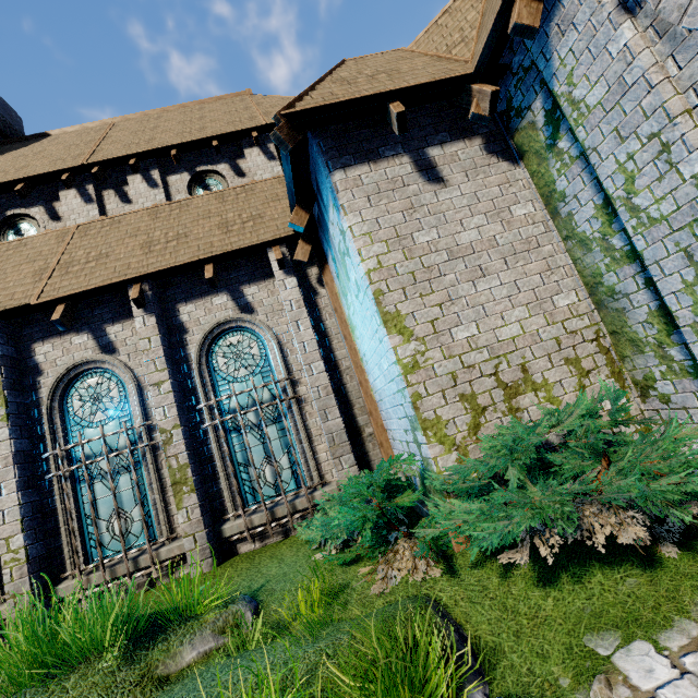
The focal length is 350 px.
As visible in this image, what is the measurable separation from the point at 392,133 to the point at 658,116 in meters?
3.32

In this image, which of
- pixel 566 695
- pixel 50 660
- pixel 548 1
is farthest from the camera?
pixel 548 1

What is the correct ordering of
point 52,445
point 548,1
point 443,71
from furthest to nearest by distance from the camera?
point 52,445
point 443,71
point 548,1

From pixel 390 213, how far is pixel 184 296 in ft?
16.7

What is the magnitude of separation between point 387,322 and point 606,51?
3668 mm

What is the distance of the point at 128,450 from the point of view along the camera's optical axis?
22.3 feet

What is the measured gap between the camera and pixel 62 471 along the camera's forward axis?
6637 millimetres

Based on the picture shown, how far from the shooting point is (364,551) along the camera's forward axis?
4707mm

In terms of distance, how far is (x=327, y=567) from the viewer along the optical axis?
4895 mm

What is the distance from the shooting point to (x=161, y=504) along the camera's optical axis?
266 inches

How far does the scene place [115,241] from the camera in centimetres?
861

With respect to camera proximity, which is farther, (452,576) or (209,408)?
(209,408)

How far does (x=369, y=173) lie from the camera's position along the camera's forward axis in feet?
17.3

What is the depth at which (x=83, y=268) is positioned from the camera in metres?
7.85

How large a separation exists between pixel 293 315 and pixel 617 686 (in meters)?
6.57

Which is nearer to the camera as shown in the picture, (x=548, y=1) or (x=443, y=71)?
(x=548, y=1)

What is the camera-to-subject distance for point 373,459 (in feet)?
23.9

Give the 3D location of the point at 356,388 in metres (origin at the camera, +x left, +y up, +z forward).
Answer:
(-0.15, -0.86, 7.57)

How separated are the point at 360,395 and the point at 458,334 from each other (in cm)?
324

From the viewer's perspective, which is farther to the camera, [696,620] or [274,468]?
[274,468]

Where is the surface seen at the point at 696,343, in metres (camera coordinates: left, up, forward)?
(-3.64, 0.06, 3.65)

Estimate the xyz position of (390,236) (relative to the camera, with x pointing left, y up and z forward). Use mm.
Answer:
(-611, 1642, 5078)

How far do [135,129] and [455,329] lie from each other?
51.8 feet
